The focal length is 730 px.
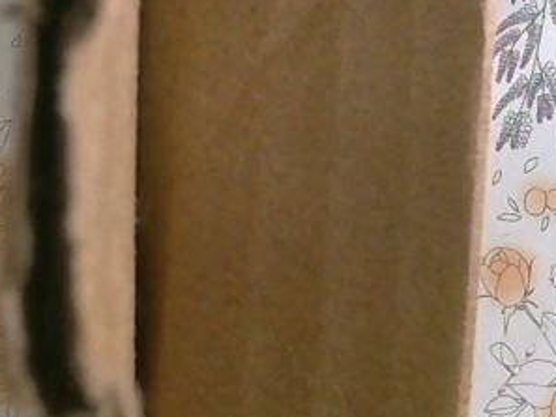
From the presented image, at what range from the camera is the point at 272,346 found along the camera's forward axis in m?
0.061

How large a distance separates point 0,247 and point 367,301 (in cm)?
19.0

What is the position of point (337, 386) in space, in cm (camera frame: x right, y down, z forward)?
(0.5, 1.5, 6.2)

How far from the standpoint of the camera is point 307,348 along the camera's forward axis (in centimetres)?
6.1

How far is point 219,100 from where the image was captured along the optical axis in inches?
2.36

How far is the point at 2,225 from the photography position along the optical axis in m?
0.226

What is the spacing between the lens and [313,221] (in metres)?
0.061

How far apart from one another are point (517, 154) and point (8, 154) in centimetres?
16.3

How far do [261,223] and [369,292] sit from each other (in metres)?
0.011

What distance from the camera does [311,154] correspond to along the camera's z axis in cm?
6.0

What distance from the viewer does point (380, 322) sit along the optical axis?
0.061 metres

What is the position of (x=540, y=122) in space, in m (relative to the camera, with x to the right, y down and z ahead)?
(0.085, -0.028, 0.239)

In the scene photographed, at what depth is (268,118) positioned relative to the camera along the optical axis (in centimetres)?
6.0

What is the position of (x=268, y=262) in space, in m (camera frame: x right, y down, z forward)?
(-0.001, 0.004, 0.061)

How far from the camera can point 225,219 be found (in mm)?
61
